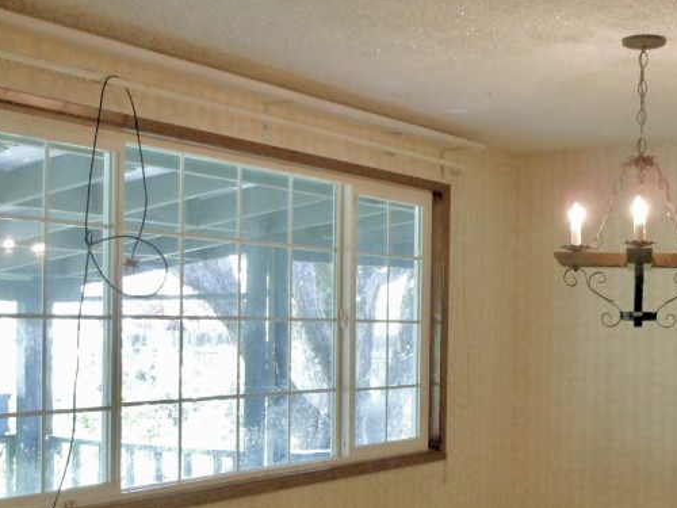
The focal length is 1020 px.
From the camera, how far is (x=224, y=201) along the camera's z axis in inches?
154

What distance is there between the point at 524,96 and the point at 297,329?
1.29 meters

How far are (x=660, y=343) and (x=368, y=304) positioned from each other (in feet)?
4.89

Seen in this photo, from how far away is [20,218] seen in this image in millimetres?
3199

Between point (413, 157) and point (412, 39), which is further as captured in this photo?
point (413, 157)

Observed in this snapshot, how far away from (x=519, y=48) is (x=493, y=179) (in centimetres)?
201

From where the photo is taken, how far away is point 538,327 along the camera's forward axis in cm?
521

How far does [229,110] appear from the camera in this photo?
3746 mm

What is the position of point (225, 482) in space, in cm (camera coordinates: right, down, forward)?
(-41, 84, 374)

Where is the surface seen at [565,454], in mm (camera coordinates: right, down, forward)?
(1164, 1030, 5074)

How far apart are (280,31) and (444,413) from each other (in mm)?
2234

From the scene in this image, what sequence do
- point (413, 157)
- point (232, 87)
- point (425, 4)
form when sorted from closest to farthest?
point (425, 4)
point (232, 87)
point (413, 157)

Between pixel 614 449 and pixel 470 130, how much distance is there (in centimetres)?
174

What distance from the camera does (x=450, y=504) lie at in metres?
4.80

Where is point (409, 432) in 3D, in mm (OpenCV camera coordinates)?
(331, 835, 4692)

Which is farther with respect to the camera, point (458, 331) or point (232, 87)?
point (458, 331)

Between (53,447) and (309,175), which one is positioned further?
(309,175)

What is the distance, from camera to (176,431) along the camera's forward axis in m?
3.66

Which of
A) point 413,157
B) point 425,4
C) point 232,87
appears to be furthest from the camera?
point 413,157

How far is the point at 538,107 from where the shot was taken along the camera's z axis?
4063mm

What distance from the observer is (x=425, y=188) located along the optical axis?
4.72m

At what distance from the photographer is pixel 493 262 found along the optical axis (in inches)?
203

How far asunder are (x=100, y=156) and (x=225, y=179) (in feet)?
1.94
